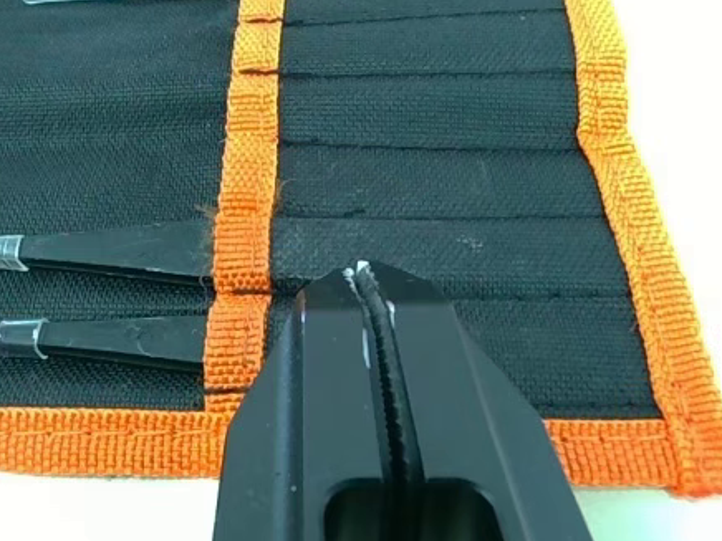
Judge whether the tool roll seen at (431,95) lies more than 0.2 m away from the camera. Nope.
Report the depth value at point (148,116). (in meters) 0.130
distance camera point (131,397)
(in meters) 0.102
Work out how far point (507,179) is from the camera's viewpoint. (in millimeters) 124
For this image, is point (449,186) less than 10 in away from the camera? Yep.
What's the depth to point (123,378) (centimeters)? 10.4
